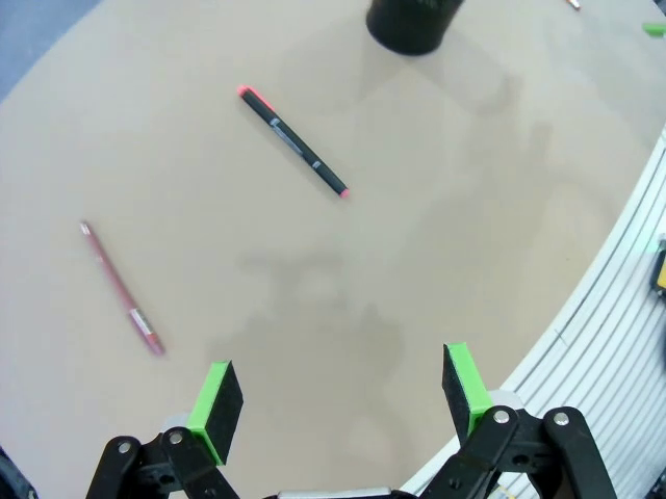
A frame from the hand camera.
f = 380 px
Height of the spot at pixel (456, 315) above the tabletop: 0 cm
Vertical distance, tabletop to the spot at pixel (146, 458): 22 cm
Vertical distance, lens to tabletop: 31 cm
